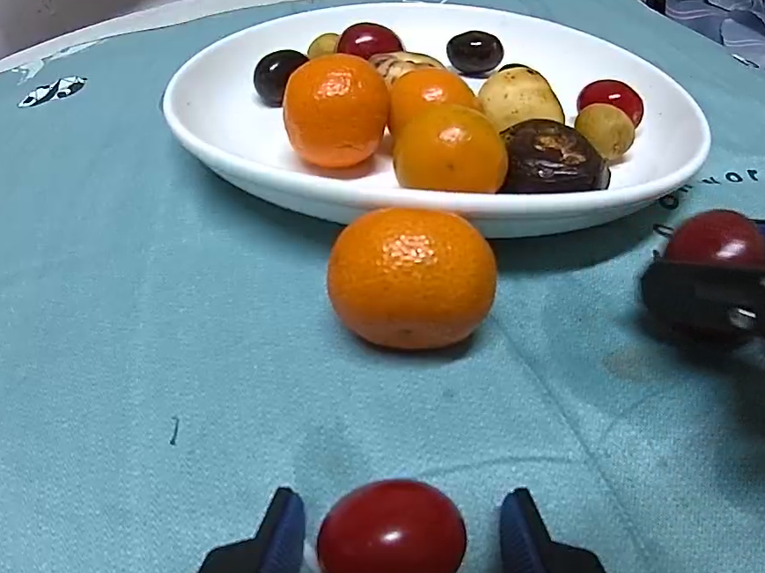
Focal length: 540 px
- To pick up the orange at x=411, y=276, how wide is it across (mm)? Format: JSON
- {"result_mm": 43}
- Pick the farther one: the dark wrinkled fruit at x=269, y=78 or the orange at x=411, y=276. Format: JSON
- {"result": "dark wrinkled fruit"}
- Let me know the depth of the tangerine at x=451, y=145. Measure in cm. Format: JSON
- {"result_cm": 15.9}
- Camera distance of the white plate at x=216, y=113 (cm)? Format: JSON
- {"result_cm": 22.6}
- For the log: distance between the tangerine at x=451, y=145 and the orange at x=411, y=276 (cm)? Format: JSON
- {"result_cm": 5.7}
